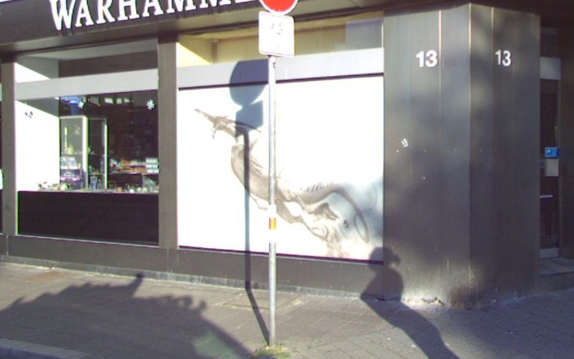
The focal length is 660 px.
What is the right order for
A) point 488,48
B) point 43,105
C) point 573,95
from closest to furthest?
point 488,48, point 573,95, point 43,105

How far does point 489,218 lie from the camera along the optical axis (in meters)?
6.30

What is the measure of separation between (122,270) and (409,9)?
4885 mm

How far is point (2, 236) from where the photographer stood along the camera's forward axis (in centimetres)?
989

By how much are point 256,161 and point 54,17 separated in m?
3.29

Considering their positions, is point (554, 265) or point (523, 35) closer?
point (523, 35)

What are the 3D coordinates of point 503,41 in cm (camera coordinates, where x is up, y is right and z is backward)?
(131, 213, -637)

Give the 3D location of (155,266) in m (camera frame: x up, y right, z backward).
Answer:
(-1.06, -1.65, -8.34)

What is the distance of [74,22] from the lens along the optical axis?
27.2 feet

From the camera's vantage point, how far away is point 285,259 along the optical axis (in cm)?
738

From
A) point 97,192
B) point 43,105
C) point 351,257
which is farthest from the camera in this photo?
point 43,105

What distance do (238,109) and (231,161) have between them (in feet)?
1.99

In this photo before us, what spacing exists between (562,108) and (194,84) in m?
4.35

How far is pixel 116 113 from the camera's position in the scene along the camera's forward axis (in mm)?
15676

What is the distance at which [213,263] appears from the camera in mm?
7906

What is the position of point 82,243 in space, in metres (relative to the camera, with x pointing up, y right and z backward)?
(-0.83, -2.75, -8.95)

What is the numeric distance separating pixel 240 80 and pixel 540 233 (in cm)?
366

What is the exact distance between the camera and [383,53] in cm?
671

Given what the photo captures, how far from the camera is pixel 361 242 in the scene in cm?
692

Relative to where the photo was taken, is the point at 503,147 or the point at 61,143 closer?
the point at 503,147

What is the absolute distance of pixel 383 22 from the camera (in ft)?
24.4

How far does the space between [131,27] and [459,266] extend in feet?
15.3

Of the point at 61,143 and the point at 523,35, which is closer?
the point at 523,35
